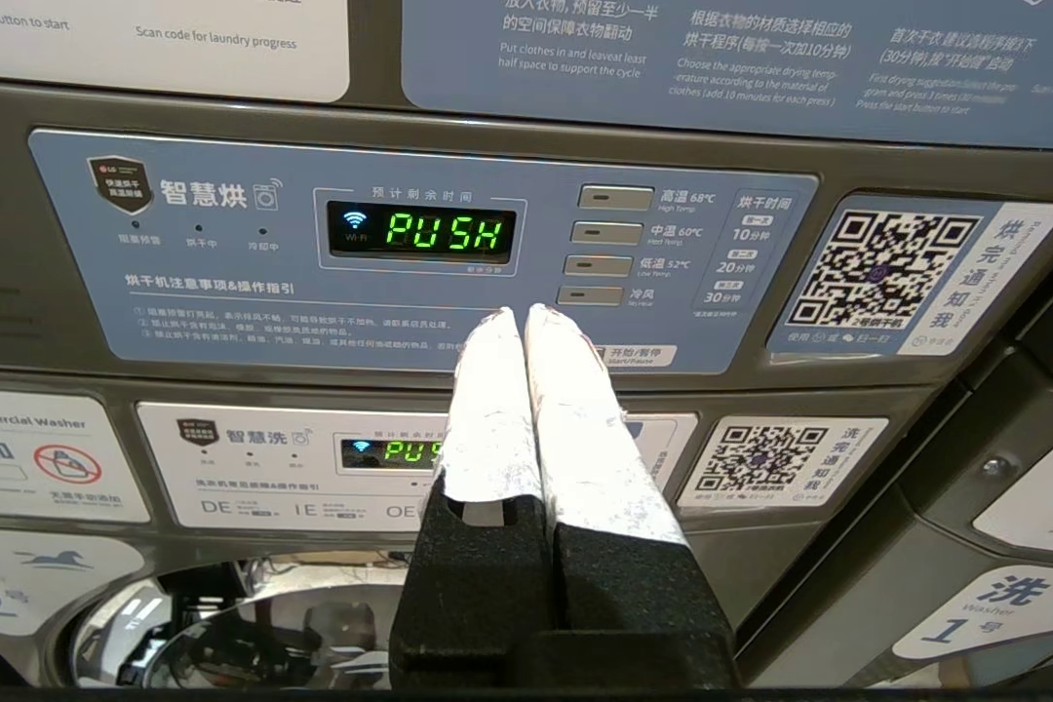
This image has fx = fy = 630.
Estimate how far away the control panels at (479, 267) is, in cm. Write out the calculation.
Physical size: about 28.2 cm
Endpoints: (69, 243), (767, 285)
Apparent size = sqrt((767 - 69)^2 + (285 - 243)^2) = 699 px
Distance = focal length * physical size / apparent size = 630 * 28.2 / 699 = 25.4 cm
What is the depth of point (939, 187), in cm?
24.9
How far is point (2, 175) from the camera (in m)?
0.216
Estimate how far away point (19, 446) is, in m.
0.322
